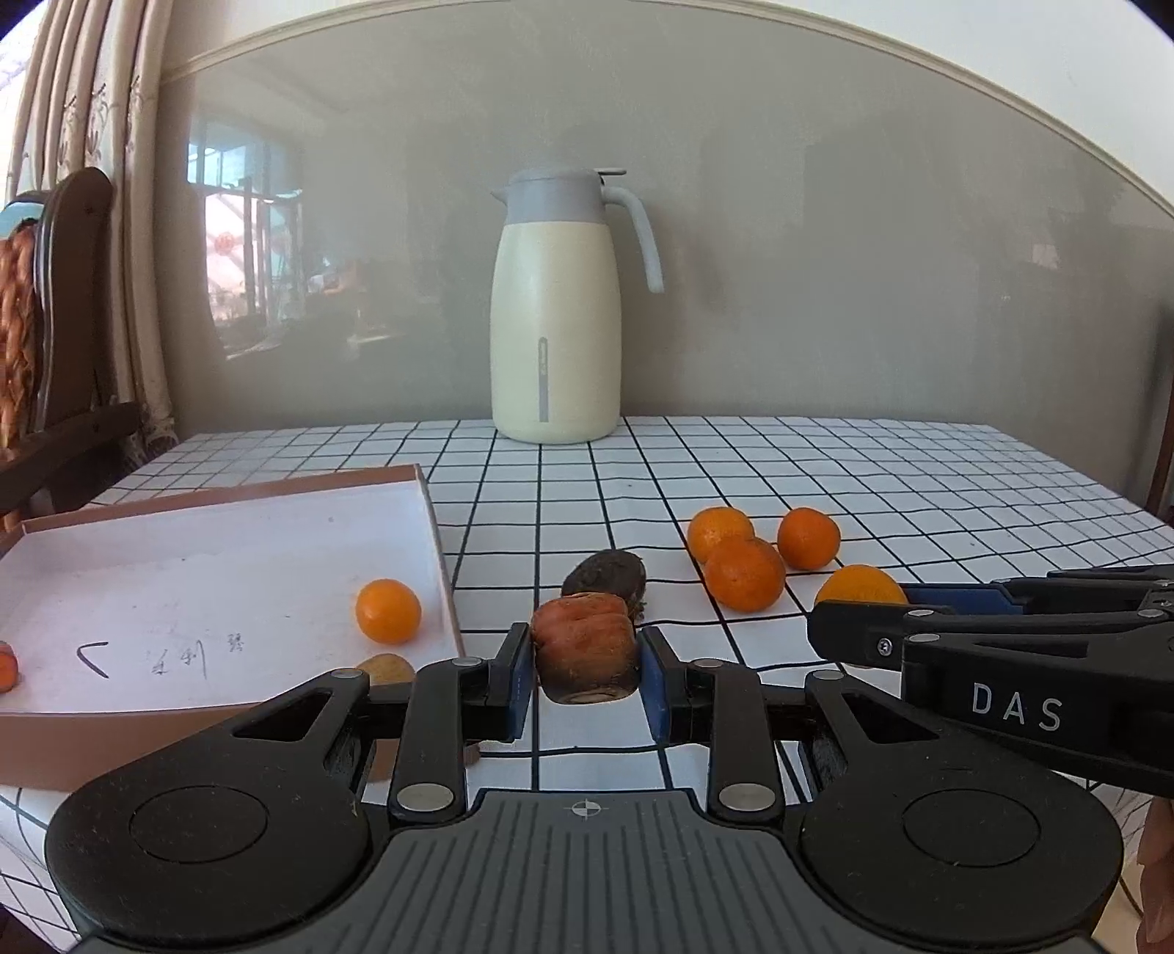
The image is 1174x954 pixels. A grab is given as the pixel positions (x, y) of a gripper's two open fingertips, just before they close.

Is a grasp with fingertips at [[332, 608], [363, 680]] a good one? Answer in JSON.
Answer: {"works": false, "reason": "slips"}

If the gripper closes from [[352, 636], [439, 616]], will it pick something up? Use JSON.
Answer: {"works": false, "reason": "blocked"}

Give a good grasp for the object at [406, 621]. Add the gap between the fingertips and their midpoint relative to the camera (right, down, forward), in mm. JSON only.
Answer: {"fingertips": [[351, 612], [409, 659]], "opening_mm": 52, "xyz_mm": [-98, 59, 238]}

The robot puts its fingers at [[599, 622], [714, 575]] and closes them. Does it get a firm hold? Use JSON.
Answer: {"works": false, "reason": "finger_hits_object"}

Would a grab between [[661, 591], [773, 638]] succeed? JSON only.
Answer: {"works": false, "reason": "misses"}

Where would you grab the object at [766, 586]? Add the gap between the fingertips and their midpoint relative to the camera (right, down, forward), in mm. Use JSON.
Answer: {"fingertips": [[696, 566], [799, 605]], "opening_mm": 63, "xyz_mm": [83, 41, 279]}

